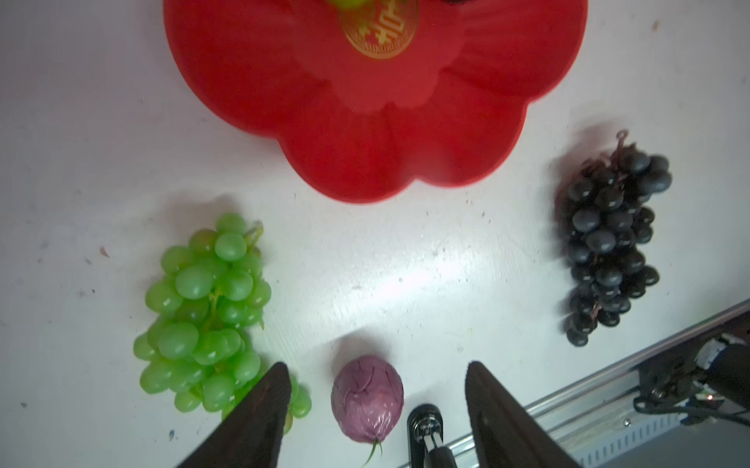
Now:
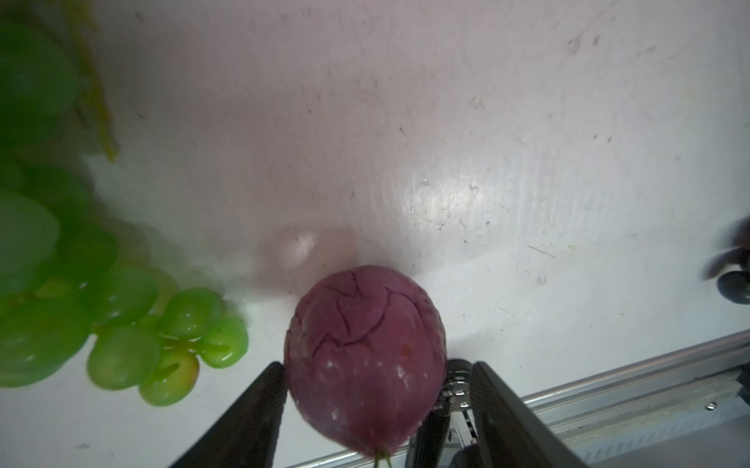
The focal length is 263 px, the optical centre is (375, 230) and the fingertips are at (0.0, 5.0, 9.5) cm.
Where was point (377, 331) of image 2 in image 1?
[369, 386]
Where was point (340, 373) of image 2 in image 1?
[356, 406]
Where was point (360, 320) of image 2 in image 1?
[362, 382]
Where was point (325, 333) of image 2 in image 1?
[349, 389]
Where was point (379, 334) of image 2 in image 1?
[370, 388]
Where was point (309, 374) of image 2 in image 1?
[343, 409]
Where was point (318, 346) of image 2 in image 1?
[347, 395]
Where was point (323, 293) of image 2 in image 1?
[346, 371]
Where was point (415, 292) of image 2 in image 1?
[385, 366]
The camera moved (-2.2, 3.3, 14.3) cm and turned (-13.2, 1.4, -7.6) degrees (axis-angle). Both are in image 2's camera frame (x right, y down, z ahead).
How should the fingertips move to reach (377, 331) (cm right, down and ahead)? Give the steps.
Match in image 1: (369, 386)
Lens distortion: small, but non-square pixels can throw off triangulation
Depth by eye ≈ 8.1 cm
Right of the camera ≈ 0.1 cm
Down from the camera ≈ 2.9 cm
Offset = (right, down, depth) - fingertips = (0.1, 2.9, 8.1) - (0.0, 5.0, 9.5) = (0.1, -2.1, -1.4) cm
Is that point where the fingertips would close? no
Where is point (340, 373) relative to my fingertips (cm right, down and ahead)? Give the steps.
Match in image 1: (356, 406)
Lens distortion: small, but non-square pixels can throw off triangulation
Depth by eye ≈ 7.7 cm
Right of the camera ≈ -1.0 cm
Down from the camera ≈ 3.9 cm
Offset = (right, down, depth) - fingertips = (-1.0, 3.9, 7.7) - (0.0, 5.0, 9.5) = (-1.0, -1.1, -1.8) cm
Is that point where the fingertips would close? no
